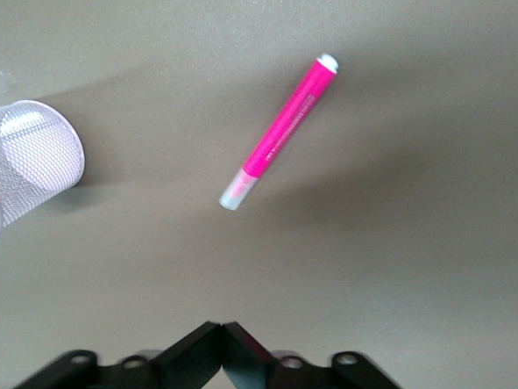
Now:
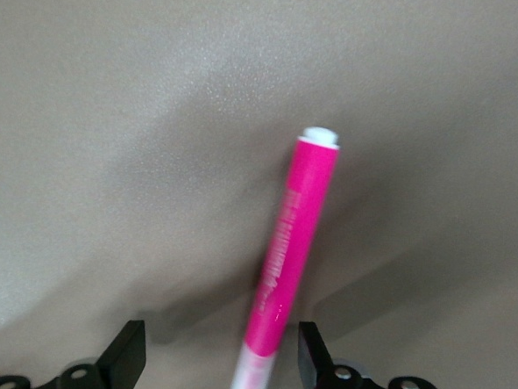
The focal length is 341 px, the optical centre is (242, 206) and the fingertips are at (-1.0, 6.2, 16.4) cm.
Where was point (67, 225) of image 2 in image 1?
[134, 36]
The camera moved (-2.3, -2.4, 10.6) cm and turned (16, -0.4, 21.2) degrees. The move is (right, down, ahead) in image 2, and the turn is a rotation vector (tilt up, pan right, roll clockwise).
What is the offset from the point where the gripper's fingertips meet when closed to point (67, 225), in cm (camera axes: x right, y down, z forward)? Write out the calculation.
Same point in image 1: (134, 36)
Lens distortion: small
With the camera's turn undone = (134, 36) rotated by (-16, 0.4, -21.2) degrees = (111, 186)
Shift in x = 111 − 67 = 44 px
Pixels from centre = 111 − 242 = -131 px
Depth = (focal length × move right − pixels from centre × move ahead) ÷ shift = (341 × (-2.3) − (-131) × 10.6) ÷ 44 = (-784.3 − (-1388.6)) ÷ 44 = 604.3 ÷ 44 = 13.7 cm
Right of the camera = (x − centre x) × depth ÷ focal length = (67 − 242) × 13.7 ÷ 341 = -7.0 cm
Down from the camera = (y − centre y) × depth ÷ focal length = (225 − 206) × 13.7 ÷ 341 = 0.8 cm
From the fingertips = (right, down, depth) − fingertips = (-7.0, 0.8, 13.7) − (-1.0, 6.2, 16.4) = (-6.0, -5.4, -2.7) cm
Would the fingertips close on that exact spot? no
